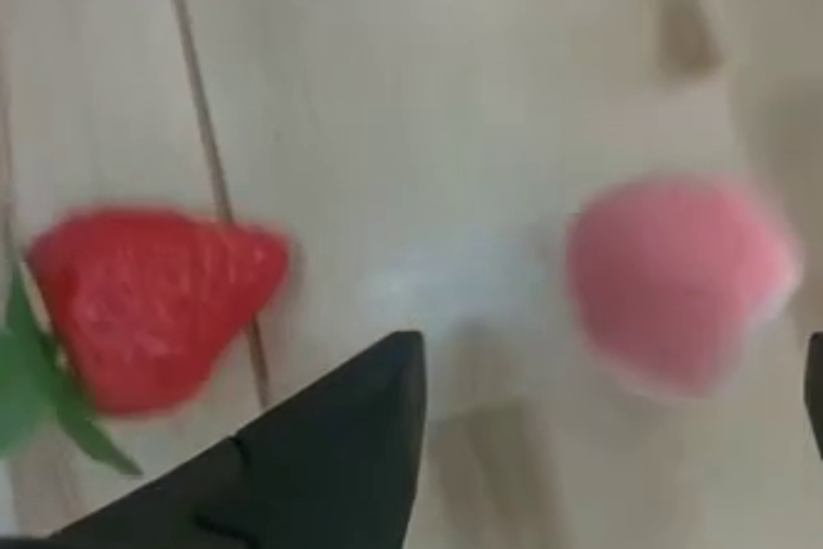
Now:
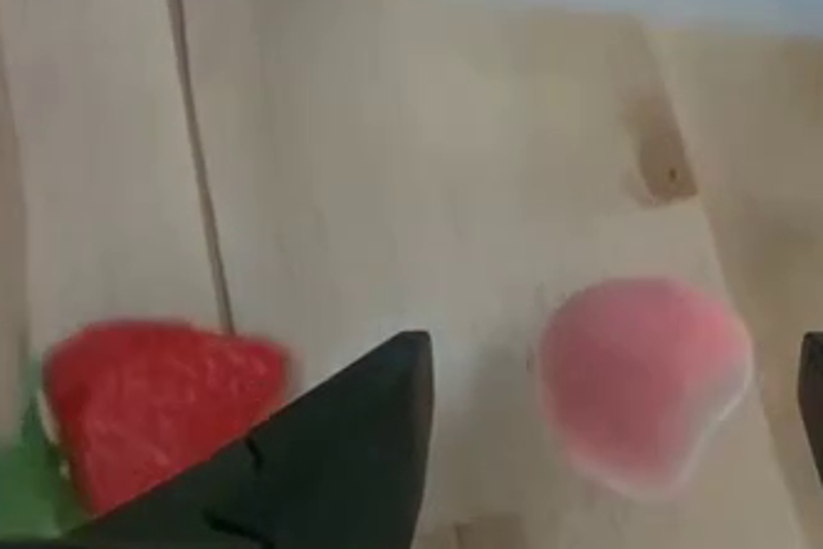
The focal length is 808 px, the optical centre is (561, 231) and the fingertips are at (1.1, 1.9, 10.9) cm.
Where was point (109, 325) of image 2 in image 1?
[94, 212]
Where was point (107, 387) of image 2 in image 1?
[95, 277]
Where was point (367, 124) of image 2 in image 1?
out of view
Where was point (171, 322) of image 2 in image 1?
[160, 205]
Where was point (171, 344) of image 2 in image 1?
[161, 234]
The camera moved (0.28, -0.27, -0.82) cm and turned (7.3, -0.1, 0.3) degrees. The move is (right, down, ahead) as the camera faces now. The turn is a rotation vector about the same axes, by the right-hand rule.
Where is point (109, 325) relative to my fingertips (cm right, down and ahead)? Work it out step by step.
In image 1: (94, 212)
Lens distortion: small, but there's too little parallax to triangulate reliably
Depth ≈ 12.3 cm
Right of the camera = (x - centre x) · depth / focal length = (109 - 561) · 12.3 / 808 = -6.9 cm
Down from the camera = (y - centre y) · depth / focal length = (325 - 231) · 12.3 / 808 = 1.4 cm
Offset = (right, down, depth) - fingertips = (-6.9, 1.4, 12.3) - (1.1, 1.9, 10.9) = (-8.0, -0.5, 1.4) cm
Would closing now pinch that exact spot? no
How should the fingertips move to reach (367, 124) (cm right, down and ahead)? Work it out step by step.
In image 1: out of view, so can't triangulate
Depth ≈ 14.9 cm
Right of the camera = (x - centre x) · depth / focal length = (367 - 561) · 14.9 / 808 = -3.6 cm
Down from the camera = (y - centre y) · depth / focal length = (124 - 231) · 14.9 / 808 = -2.0 cm
Offset = (right, down, depth) - fingertips = (-3.6, -2.0, 14.9) - (1.1, 1.9, 10.9) = (-4.7, -3.9, 4.0) cm
Would closing now pinch that exact spot? no
